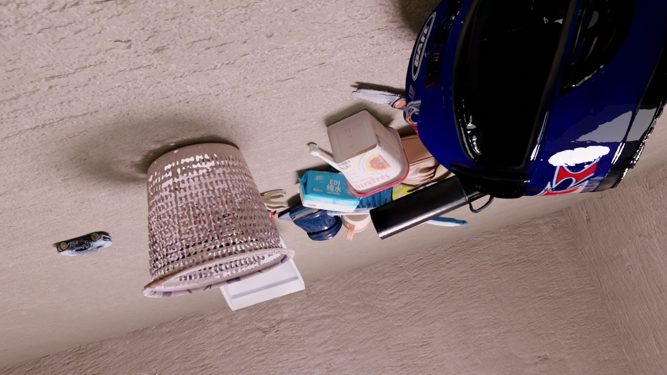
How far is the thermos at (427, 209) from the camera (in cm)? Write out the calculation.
Edge pixels: (378, 237), (485, 194)
Physical size parallel to the image plane ≈ 23.3 cm
Size in pixels = √((485 − 378)² + (237 − 194)²) = 115 px
Focal length ≈ 480 px
Depth = focal length × physical size ÷ size in pixels = 480 × 23.3 ÷ 115 = 97.3 cm
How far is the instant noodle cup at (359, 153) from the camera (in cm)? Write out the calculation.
Edge pixels: (353, 114), (386, 188)
Physical size parallel to the image plane ≈ 13.8 cm
Size in pixels = √((386 − 353)² + (188 − 114)²) = 81 px
Depth = focal length × physical size ÷ size in pixels = 480 × 13.8 ÷ 81 = 81.8 cm
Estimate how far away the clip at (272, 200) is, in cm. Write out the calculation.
Edge pixels: (261, 199), (286, 193)
Physical size parallel to the image plane ≈ 5.5 cm
Size in pixels = √((286 − 261)² + (199 − 193)²) = 26 px
Depth = focal length × physical size ÷ size in pixels = 480 × 5.5 ÷ 26 = 101.5 cm
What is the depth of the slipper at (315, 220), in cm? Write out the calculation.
Edge pixels: (289, 211), (337, 233)
Physical size parallel to the image plane ≈ 13.3 cm
Size in pixels = √((337 − 289)² + (233 − 211)²) = 53 px
Depth = focal length × physical size ÷ size in pixels = 480 × 13.3 ÷ 53 = 120.5 cm
